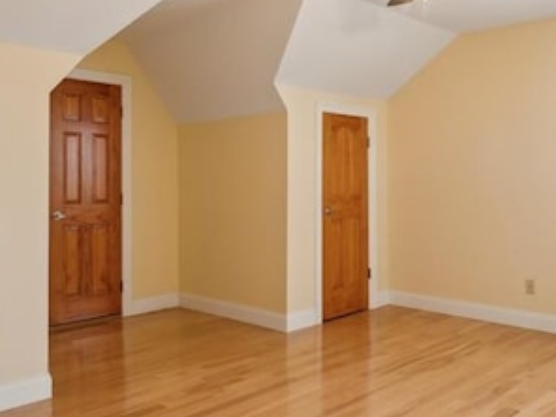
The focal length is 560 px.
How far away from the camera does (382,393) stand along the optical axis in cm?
336

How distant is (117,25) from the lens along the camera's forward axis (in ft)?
11.6

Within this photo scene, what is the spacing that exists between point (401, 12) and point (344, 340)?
2.70m

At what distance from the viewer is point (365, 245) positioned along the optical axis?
18.1 ft

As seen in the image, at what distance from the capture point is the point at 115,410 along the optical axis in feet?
10.8

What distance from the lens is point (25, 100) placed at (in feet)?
11.2

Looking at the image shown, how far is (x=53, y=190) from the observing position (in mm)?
5138

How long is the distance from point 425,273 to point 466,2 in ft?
8.57

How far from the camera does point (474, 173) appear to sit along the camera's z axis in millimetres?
4980

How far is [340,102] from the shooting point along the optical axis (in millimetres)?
5208

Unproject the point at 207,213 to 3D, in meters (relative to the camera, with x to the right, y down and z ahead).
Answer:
(-0.66, 0.04, 5.60)

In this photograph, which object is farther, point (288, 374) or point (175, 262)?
point (175, 262)

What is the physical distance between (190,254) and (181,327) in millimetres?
937

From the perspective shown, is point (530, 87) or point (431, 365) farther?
point (530, 87)

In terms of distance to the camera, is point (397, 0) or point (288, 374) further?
point (288, 374)

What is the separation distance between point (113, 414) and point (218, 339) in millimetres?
1487

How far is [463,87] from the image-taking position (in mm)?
5008

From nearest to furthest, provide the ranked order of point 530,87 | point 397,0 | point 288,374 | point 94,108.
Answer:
point 397,0 → point 288,374 → point 530,87 → point 94,108

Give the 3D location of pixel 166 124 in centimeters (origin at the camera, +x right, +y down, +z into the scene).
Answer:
(-111, -87, 584)

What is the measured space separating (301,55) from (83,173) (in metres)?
2.33

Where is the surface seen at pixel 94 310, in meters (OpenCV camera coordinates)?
(-1.65, 0.93, 5.41)

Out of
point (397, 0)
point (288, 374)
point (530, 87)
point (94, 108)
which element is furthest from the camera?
point (94, 108)

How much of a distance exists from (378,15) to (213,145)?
6.77 feet
